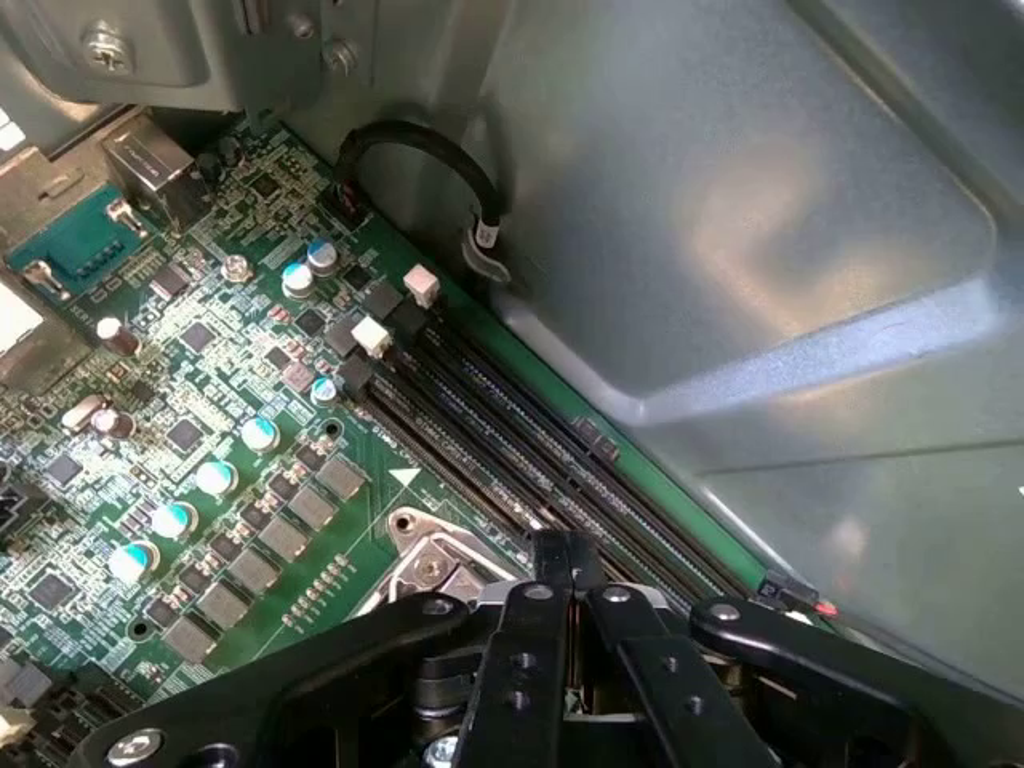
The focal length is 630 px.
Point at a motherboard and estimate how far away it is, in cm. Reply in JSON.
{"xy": [285, 383], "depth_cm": 17.2}
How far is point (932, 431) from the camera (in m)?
0.109
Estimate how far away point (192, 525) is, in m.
0.159
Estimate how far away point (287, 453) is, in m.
0.169
